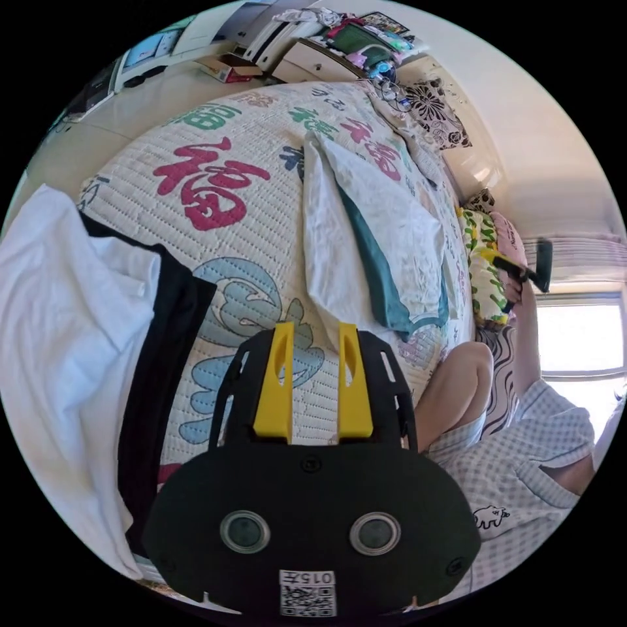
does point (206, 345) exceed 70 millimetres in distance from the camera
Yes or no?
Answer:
Yes
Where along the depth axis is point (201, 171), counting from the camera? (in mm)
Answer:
I'd say 151 millimetres.
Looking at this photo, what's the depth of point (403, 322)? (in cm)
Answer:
It's 33.0 centimetres away.
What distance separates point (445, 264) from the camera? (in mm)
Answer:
The camera is 589 millimetres from point (445, 264).
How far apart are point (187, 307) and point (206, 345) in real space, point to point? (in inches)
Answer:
Around 2.2 inches, point to point.
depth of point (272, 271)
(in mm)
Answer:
I'd say 211 millimetres.
